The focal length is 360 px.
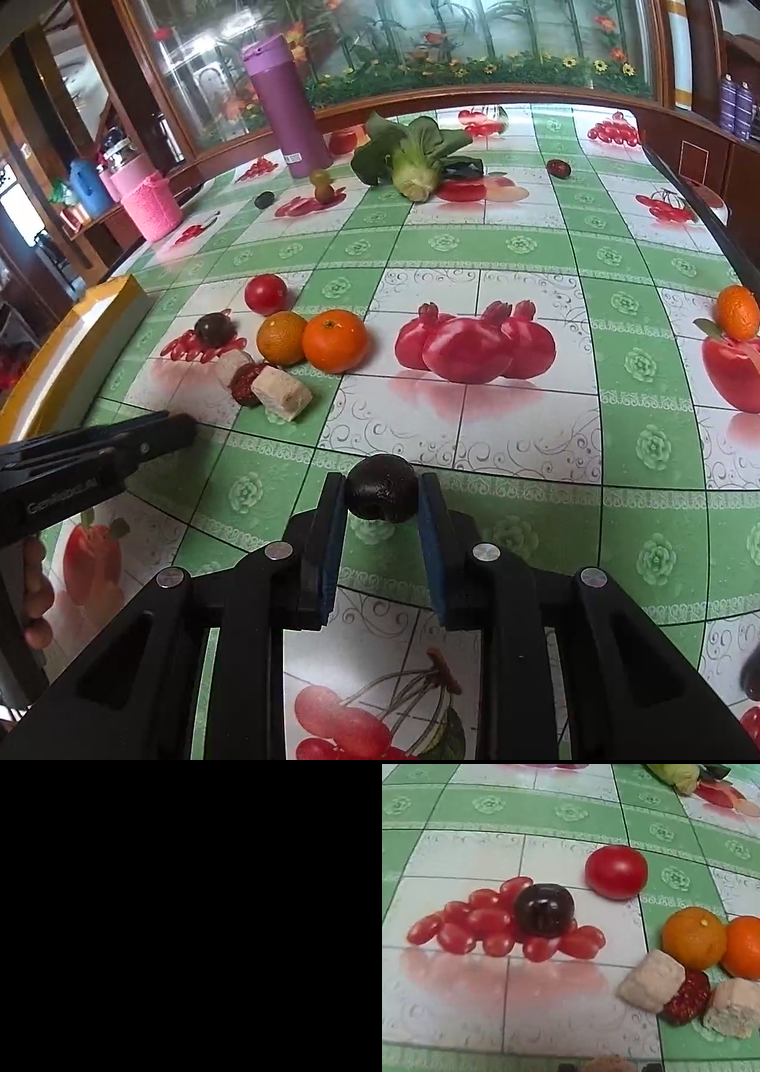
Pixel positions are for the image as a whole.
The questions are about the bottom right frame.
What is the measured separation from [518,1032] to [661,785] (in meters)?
0.270

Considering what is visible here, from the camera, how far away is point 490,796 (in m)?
0.252

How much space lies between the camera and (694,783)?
11.73 inches

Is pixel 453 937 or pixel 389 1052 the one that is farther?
pixel 453 937

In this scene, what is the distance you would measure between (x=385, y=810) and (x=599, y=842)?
154mm

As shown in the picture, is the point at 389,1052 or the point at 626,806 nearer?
the point at 389,1052

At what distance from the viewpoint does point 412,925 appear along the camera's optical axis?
0.545ft

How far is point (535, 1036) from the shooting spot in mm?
140

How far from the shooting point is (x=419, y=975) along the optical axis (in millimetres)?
149

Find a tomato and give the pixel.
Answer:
[617,872]

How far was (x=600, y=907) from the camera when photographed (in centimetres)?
19.3

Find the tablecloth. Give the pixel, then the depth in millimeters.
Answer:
(473,812), 235 millimeters

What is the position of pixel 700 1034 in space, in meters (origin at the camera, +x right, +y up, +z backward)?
(0.059, -0.052, -0.152)

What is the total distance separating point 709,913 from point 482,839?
0.460 ft

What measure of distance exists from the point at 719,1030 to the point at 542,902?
10.0 cm

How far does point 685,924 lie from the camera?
161mm

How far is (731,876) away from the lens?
23.9cm

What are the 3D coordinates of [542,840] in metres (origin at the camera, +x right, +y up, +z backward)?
(-0.018, 0.049, -0.224)

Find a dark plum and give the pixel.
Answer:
(546, 910)

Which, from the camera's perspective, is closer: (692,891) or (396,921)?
(396,921)

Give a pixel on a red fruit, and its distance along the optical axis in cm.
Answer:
(687, 997), 14.5 cm
